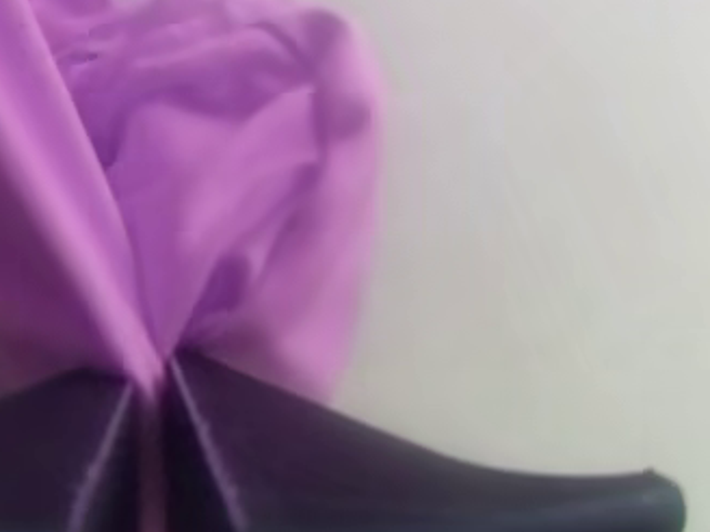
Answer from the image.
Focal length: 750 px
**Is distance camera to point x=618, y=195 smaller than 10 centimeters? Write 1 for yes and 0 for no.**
0

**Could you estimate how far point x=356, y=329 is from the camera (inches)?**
~11.8 inches

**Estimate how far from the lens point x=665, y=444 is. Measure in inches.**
~11.8 inches

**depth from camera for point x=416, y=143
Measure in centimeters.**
~31.6 centimeters

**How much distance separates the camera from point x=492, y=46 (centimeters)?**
~32.6 centimeters

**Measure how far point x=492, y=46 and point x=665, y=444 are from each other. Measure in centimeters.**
~19.2 centimeters

